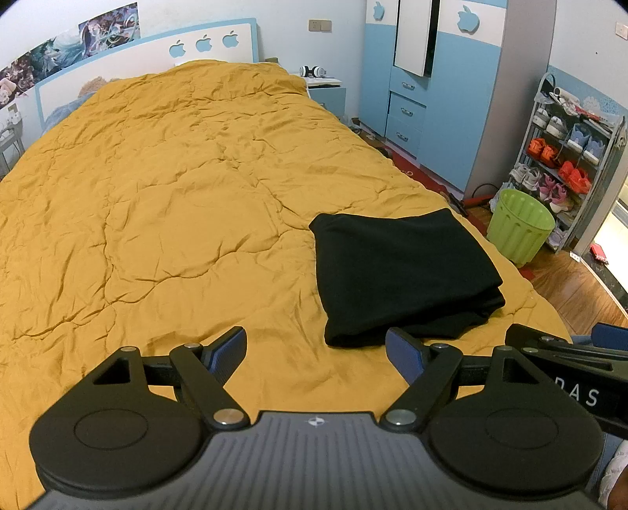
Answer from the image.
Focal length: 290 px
Operator: Give the 3D distance separating the spot at pixel [363, 370] and the folded black fabric pants at [404, 275]. (in inches) Answer in JSON.
Robot: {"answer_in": 4.6}
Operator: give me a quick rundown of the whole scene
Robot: It's a bedroom with a large bed under a mustard-yellow quilt, and a folded black cloth item lies on top near the gripper. Behind it are a white and blue headboard and a matching wardrobe with apple-shaped decorations. On the right there's a rack full of shoes and a green bin on a wood-look floor.
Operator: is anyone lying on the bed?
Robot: No, nobody is lying on the bed.
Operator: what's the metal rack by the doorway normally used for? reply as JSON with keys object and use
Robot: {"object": "metal rack", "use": "storing shoes"}
Operator: is the spot at pixel [467, 278] behind the spot at pixel [552, 255] depth-wise
Answer in JSON.
Robot: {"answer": false}
Operator: The folded black fabric pants at [404, 275] is it farther from camera than the spot at pixel [363, 370]? Answer in JSON.
Robot: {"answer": true}
Operator: Which lies at the greater depth: the spot at pixel [461, 221] or the spot at pixel [558, 280]? Answer in JSON.
Robot: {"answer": "spot at pixel [558, 280]"}
